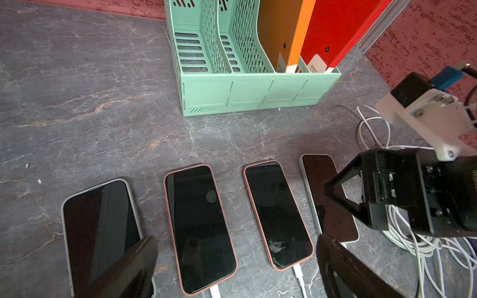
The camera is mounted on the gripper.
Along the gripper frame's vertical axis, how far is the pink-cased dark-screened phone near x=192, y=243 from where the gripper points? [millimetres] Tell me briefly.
Move 117mm down.
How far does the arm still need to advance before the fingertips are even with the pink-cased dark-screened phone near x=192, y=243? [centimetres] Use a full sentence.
The approach depth from the fingertips to the pink-cased dark-screened phone near x=192, y=243 is about 8.1cm.
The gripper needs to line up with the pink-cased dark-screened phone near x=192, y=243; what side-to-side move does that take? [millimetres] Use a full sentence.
In the left-right direction, the pink-cased dark-screened phone near x=192, y=243 is displaced from the claw by 58mm left.
